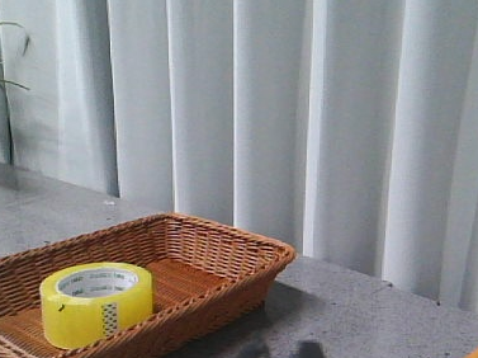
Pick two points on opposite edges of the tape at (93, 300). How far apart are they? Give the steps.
Actual size ≈ 10.5 cm
Edge pixels: (42, 311), (151, 296)
Apparent size = √((151 - 42)² + (311 - 296)²) = 110 px
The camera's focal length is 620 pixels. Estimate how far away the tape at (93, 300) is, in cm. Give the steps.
Depth = focal length × actual size / apparent size = 620 × 10.5 / 110 = 59.2 cm
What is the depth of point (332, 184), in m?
0.817
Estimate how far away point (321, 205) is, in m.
0.831
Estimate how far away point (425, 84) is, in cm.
70.4
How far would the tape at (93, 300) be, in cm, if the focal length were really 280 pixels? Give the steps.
Depth = focal length × actual size / apparent size = 280 × 10.5 / 110 = 26.7 cm
